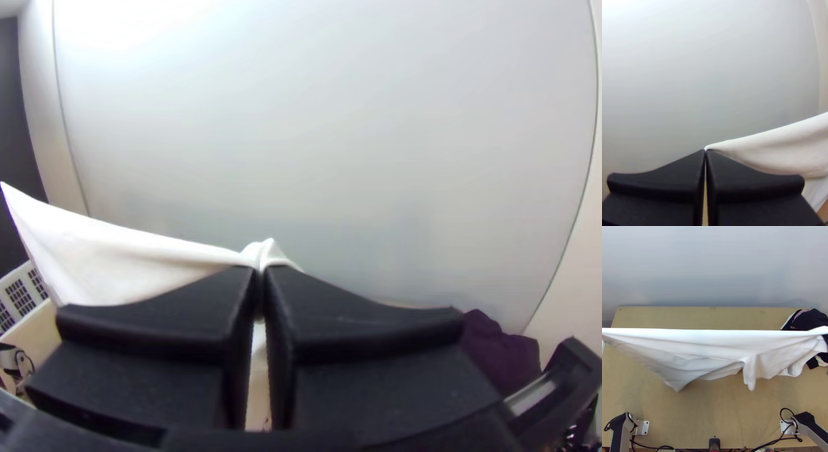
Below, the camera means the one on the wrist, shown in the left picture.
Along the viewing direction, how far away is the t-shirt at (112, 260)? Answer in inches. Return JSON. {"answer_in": 4.8}
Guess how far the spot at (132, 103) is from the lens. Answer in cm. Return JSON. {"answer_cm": 75.7}
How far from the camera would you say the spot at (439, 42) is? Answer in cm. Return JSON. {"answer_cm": 46.4}
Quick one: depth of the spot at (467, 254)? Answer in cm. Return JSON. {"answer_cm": 67.0}
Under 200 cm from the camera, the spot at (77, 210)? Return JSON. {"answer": true}
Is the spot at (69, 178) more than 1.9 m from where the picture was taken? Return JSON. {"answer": false}
